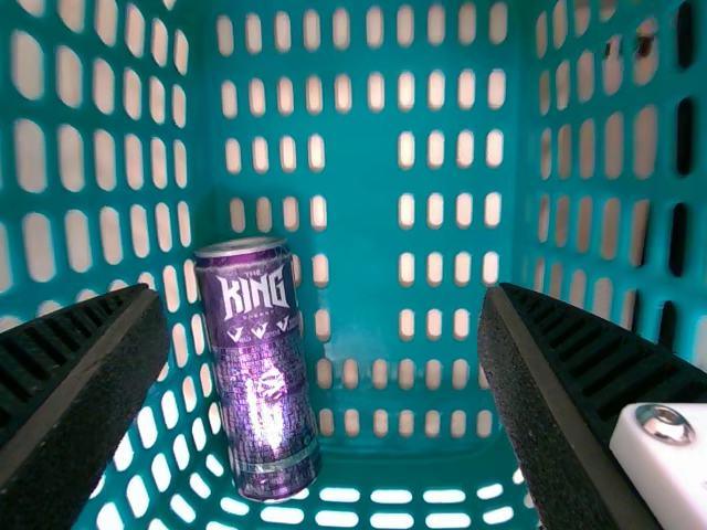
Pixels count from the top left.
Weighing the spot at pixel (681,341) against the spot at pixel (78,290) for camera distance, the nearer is the spot at pixel (681,341).
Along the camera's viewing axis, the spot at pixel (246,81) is 0.261 m out.
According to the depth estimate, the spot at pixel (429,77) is 0.256 m from the camera.
